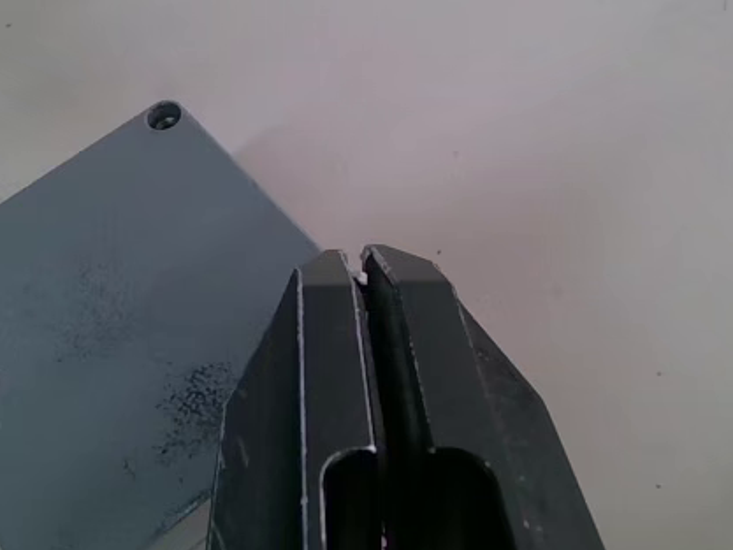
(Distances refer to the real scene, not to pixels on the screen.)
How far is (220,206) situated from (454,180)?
8.0 centimetres

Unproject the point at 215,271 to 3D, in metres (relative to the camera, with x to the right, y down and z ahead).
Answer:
(-0.026, -0.001, 0.115)

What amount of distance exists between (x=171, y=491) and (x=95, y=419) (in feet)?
0.053

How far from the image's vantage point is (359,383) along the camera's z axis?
6.7 centimetres

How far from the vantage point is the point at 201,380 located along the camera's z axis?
0.108 meters

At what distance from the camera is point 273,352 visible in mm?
74

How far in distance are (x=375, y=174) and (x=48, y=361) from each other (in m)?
0.103

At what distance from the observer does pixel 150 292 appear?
11.4cm

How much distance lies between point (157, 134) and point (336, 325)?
75 millimetres

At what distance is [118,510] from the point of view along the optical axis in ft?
0.333

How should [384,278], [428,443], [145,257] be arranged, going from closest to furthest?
[428,443]
[384,278]
[145,257]

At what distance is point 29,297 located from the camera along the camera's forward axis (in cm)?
11.6

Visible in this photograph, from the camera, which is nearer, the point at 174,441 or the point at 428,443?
the point at 428,443

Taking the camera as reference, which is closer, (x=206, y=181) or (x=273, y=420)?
(x=273, y=420)

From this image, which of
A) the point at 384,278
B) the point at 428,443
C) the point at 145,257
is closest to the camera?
the point at 428,443

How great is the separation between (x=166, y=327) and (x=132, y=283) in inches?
0.43

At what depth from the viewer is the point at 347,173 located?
187mm

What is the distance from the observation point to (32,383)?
10.8cm

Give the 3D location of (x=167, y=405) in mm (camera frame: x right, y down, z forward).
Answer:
(-31, 20, 106)

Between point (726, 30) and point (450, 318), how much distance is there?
17.6 centimetres

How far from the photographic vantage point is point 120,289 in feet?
0.377

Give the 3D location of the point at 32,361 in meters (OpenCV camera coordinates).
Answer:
(-0.055, 0.014, 0.110)
